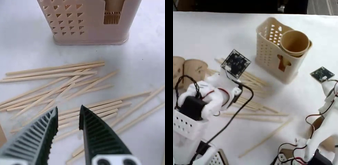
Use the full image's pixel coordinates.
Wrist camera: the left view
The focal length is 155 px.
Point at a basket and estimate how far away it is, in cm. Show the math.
Position in the image: (87, 20)
Opposite edges: (47, 22), (132, 22)
Size in the image = 132 − 47 = 85 px
Physical size ≈ 13.2 cm
Distance = focal length × physical size ÷ size in the image = 155 × 13.2 ÷ 85 = 24.1 cm
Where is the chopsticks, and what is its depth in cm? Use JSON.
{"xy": [60, 86], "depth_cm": 28.6}
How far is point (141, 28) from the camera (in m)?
0.298
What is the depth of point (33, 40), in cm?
33.0
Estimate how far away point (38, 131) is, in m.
0.101
